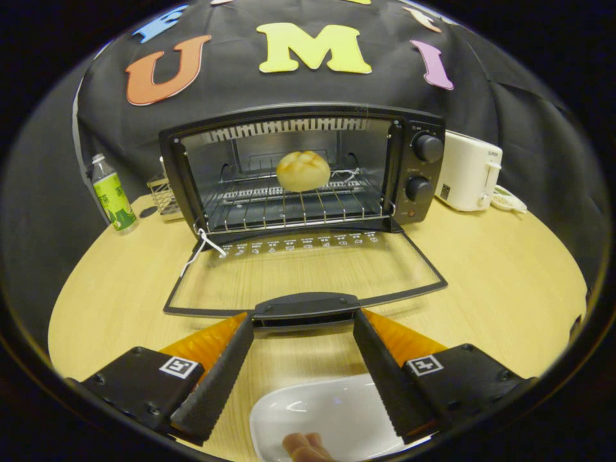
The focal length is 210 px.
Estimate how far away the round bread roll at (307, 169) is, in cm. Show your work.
Physical span ≈ 6.3 cm
Edges: (276, 176), (328, 165)
Apparent span = √((328 - 276)² + (176 - 165)²) = 53 px
Distance = focal length × physical span / apparent span = 210 × 6.3 / 53 = 25.0 cm
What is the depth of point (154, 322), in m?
0.175
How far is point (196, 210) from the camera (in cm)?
23.0
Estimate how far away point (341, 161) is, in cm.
39.0
